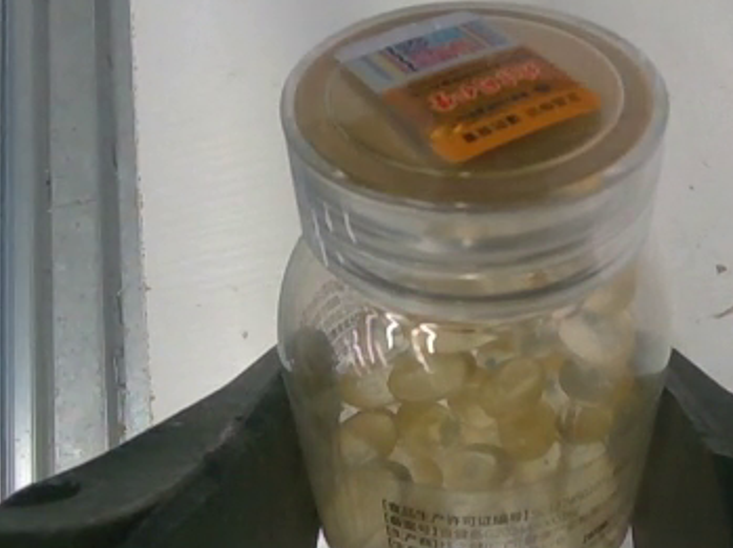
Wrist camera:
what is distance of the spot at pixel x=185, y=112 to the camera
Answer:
369 millimeters
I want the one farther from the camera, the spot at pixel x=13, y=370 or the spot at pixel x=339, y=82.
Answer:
the spot at pixel x=13, y=370
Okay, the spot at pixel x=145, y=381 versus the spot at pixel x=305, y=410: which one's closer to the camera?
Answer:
the spot at pixel x=305, y=410
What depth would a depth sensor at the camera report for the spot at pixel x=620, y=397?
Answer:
96 millimeters
